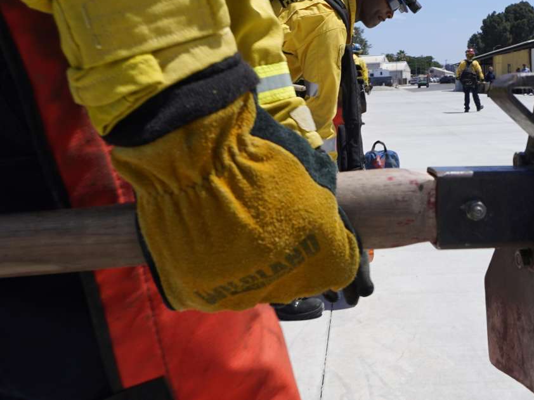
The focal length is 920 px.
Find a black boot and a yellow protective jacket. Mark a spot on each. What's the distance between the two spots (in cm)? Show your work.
Black boot: pixel (299, 309), depth ≈ 356.7 cm
Yellow protective jacket: pixel (316, 54), depth ≈ 372.4 cm
Gap in the image plane ≈ 100.7 cm
Depth gap = 372.4 − 356.7 = 15.7 cm
Total distance = √(gap in the image plane² + depth gap²) = √(100.7² + 15.7²) = 101.9 cm
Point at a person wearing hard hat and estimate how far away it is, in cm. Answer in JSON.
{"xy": [327, 50], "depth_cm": 371.1}
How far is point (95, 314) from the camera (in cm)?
197.3
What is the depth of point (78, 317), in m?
1.977
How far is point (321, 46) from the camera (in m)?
3.712
